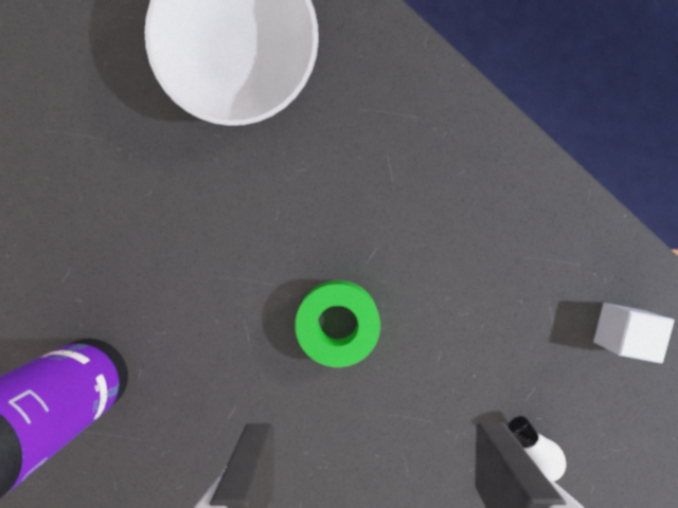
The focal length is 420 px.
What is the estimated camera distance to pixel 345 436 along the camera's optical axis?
1.122 feet

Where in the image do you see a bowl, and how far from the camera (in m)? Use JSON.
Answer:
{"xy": [232, 55], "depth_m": 0.311}

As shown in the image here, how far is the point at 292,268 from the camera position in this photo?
1.080ft

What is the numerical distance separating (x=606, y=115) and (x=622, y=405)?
607 mm

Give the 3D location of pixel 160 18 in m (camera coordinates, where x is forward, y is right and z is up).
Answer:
(0.288, -0.123, 0.163)

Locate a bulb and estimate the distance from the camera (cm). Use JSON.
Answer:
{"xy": [538, 448], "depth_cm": 31.6}

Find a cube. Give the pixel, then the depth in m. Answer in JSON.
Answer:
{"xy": [634, 332], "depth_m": 0.300}

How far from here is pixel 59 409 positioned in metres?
0.258

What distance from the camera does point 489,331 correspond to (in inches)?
13.12

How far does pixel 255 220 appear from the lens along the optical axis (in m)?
0.326

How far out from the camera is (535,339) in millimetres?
334

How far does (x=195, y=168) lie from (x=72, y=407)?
7.23 inches

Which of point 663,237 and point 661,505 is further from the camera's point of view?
point 663,237

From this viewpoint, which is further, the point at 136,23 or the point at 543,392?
the point at 543,392

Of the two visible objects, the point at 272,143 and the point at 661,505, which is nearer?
the point at 272,143

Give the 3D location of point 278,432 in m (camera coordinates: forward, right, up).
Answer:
(0.342, -0.050, -0.146)

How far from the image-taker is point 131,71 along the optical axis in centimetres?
31.6

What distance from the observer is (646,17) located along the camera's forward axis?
21.03 inches

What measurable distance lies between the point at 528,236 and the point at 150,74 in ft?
1.031

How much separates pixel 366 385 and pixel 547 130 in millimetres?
840
